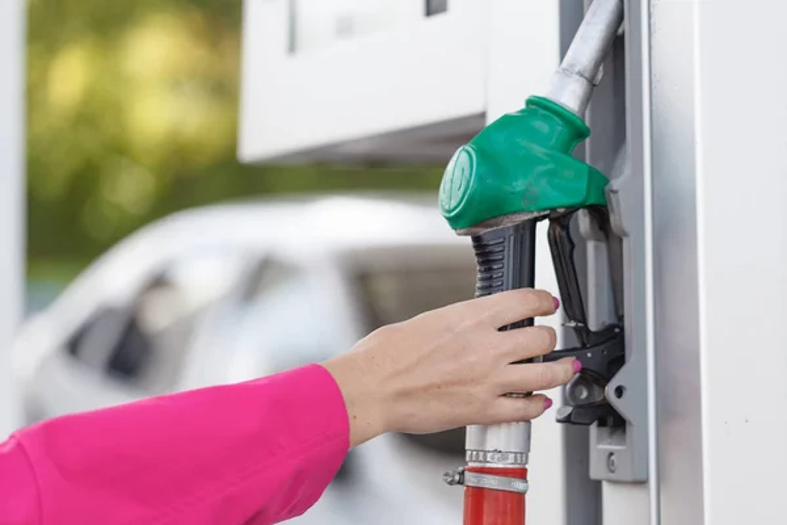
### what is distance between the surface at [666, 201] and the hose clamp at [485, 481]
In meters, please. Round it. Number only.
0.2

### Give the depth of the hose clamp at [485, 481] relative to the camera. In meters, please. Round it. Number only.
1.3

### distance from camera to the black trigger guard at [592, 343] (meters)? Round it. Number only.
1.3

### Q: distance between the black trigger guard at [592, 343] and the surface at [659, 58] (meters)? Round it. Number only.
0.2

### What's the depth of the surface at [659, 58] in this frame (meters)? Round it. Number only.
1.3

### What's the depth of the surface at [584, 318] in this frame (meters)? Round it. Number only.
1.3

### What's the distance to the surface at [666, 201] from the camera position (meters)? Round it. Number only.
1.3

